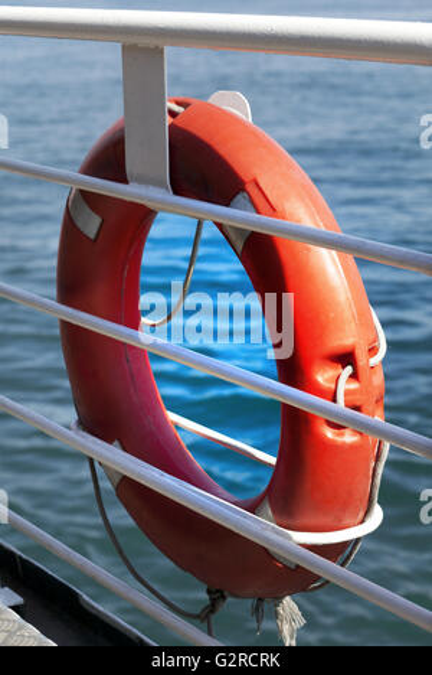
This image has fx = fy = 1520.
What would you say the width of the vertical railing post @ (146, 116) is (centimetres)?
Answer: It measures about 5.5 cm.
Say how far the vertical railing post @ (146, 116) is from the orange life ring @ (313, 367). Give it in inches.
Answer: Estimated: 17.6 in.
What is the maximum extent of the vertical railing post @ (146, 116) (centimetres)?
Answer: Somewhere around 18.6 cm.
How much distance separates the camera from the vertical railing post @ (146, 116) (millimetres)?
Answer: The vertical railing post @ (146, 116) sits about 2009 mm away.
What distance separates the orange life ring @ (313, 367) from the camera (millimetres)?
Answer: Somewhere near 2189 mm.
